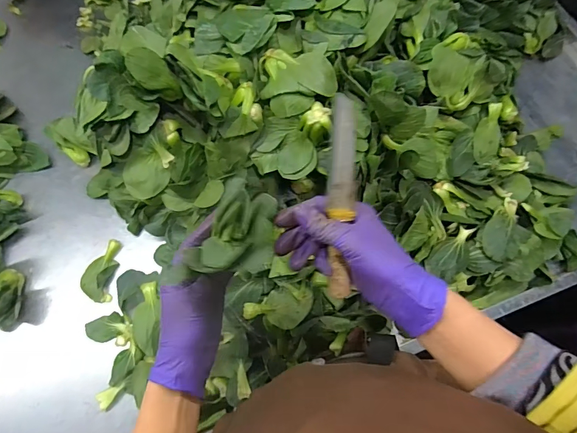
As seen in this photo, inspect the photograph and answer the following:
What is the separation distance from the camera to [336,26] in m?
0.547

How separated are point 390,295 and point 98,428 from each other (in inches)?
18.66

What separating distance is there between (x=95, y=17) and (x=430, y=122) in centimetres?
73.3

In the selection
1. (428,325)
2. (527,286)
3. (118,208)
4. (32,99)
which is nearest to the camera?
(428,325)

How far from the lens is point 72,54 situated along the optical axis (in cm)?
78.7

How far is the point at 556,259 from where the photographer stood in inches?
22.67

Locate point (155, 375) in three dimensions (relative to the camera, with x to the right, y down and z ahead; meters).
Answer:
(-0.127, 0.153, 0.354)

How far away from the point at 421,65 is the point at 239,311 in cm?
43.4

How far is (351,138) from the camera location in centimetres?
32.6

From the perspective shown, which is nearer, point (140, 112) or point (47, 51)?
point (140, 112)

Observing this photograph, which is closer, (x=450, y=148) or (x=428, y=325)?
(x=428, y=325)

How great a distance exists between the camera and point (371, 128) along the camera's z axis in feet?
1.790

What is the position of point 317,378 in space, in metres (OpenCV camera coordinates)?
(0.025, 0.142, 0.330)

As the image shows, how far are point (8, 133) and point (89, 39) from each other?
273 mm

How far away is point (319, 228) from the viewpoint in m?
0.352

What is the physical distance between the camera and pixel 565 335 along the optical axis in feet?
2.797

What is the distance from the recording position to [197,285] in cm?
37.1

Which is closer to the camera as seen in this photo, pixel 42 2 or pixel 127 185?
pixel 127 185

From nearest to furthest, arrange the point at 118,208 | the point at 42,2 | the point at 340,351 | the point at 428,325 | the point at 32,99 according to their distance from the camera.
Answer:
the point at 428,325, the point at 340,351, the point at 118,208, the point at 32,99, the point at 42,2

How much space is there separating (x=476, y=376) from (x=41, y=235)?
0.671 metres

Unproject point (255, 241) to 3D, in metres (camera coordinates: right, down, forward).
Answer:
(-0.030, 0.023, 0.342)

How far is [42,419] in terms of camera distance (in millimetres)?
510

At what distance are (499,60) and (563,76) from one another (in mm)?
233
